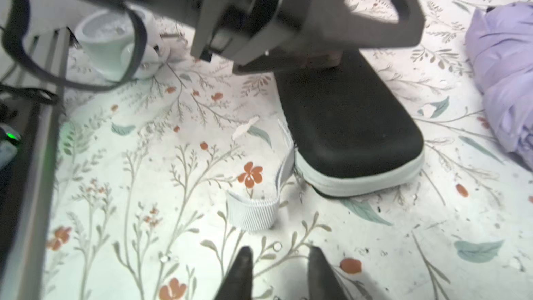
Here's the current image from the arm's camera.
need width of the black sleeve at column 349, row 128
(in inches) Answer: Around 3.0 inches, I'd say.
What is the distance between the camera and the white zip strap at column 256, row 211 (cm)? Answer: 13.1 centimetres, roughly.
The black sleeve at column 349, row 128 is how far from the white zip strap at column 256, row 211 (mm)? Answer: I get 71 millimetres.
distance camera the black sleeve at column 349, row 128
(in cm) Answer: Around 13.8 centimetres.
